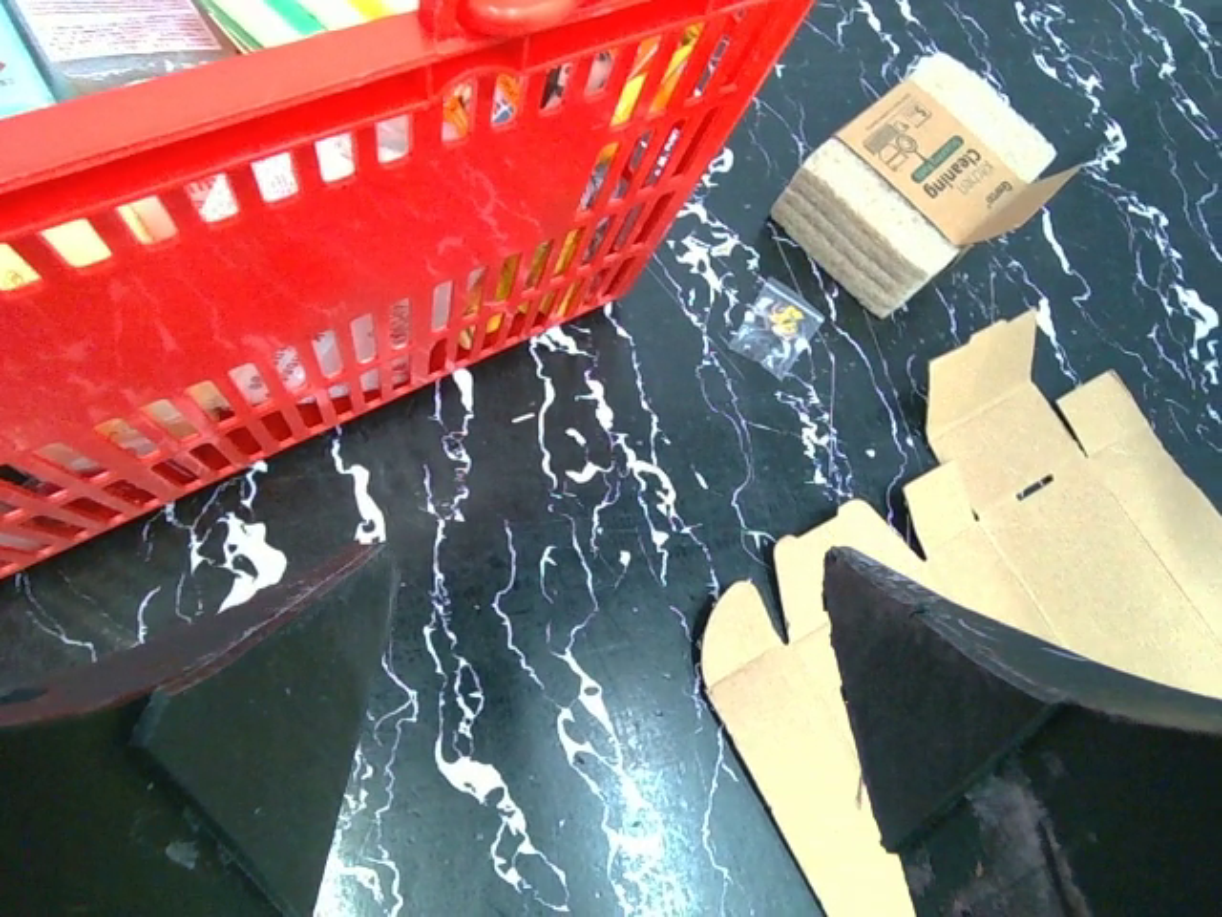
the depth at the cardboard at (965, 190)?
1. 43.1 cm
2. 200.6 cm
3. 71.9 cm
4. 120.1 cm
1
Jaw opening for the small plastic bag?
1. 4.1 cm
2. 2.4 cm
1
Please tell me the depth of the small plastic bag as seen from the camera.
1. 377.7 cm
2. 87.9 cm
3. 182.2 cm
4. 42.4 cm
4
